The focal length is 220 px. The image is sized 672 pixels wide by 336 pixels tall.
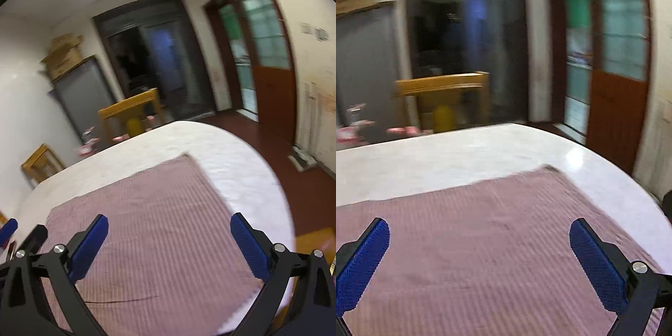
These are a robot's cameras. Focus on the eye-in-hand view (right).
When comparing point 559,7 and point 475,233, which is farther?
point 559,7

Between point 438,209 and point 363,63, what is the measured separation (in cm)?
165.7

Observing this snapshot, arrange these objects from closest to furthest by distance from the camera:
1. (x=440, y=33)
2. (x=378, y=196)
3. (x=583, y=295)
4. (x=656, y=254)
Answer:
(x=583, y=295), (x=656, y=254), (x=378, y=196), (x=440, y=33)

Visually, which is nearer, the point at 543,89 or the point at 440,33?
the point at 440,33

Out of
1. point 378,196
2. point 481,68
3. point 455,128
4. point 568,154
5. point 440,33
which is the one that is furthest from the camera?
point 481,68

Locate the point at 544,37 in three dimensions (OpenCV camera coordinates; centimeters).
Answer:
(57.3, -167.9, 252.7)

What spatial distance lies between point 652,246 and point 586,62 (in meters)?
2.713

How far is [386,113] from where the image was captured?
1657 mm

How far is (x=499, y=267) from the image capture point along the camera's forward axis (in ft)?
1.016

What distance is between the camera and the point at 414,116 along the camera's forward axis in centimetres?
92.4

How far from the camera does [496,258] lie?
1.064 feet

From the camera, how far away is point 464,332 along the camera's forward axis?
0.215 meters

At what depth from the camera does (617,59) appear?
184.3 centimetres

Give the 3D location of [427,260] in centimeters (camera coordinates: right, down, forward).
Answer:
(-11.5, 14.6, 31.1)

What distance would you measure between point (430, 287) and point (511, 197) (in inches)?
9.61

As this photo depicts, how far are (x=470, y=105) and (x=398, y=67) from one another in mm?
1047

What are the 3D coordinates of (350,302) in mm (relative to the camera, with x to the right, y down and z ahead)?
(-61, 58, 64)

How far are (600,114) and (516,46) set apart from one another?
1.378 metres

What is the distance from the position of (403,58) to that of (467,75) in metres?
1.667

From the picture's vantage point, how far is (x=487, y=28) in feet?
7.766

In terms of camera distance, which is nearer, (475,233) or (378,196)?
(475,233)

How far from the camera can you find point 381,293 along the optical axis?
0.807 feet

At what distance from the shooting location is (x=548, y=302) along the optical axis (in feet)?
0.838
